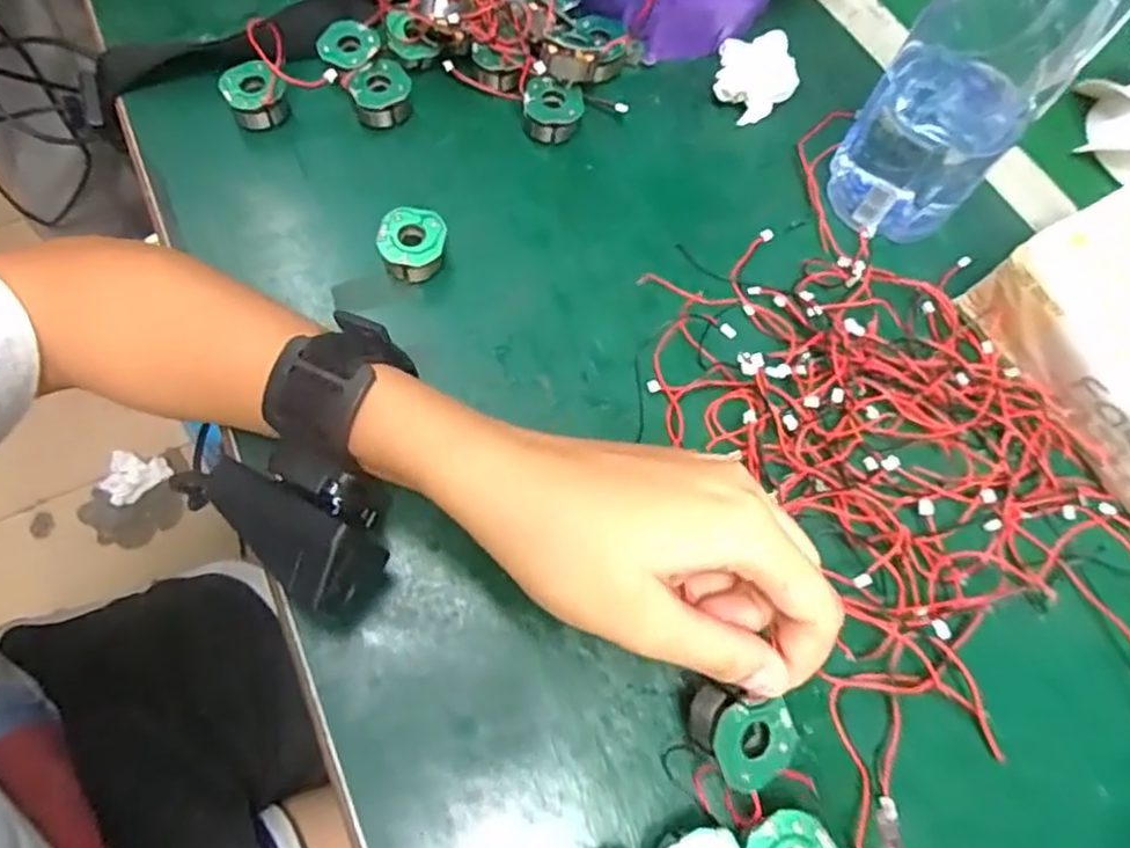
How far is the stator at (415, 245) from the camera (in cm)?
35.2
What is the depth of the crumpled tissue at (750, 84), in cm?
41.0
